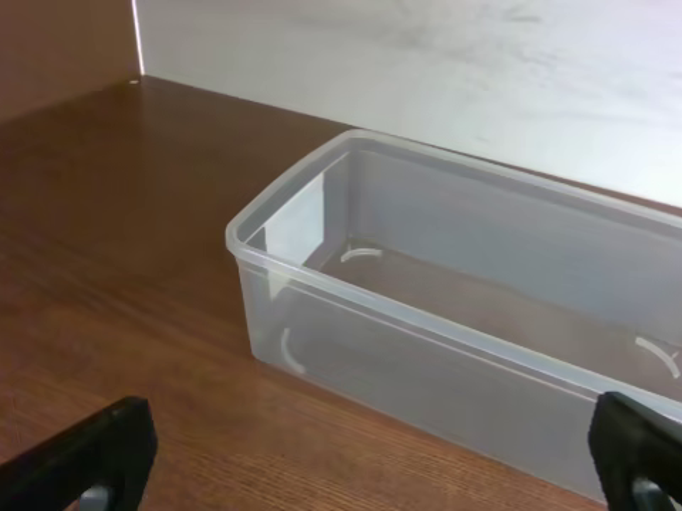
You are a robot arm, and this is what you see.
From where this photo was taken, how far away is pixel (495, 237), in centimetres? 36.8 cm
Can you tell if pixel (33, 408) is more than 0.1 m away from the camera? yes
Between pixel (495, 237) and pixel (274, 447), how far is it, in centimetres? 23.0 cm
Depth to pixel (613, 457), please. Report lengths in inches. 3.3 in
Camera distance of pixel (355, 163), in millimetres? 379 mm
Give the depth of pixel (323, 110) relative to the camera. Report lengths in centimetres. 65.2 cm
